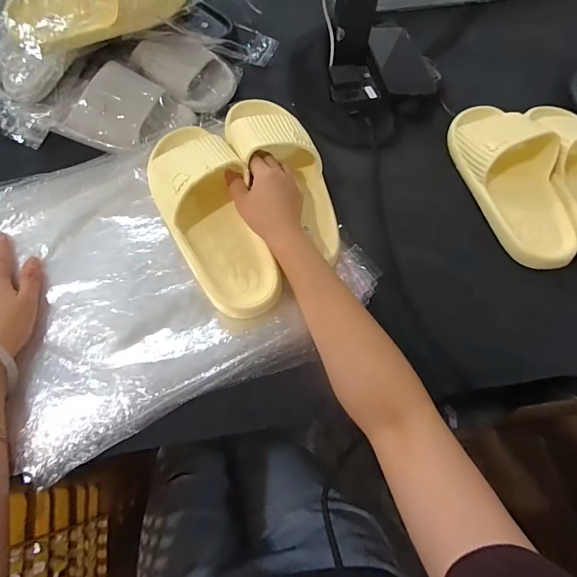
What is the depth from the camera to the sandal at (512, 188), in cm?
47.8
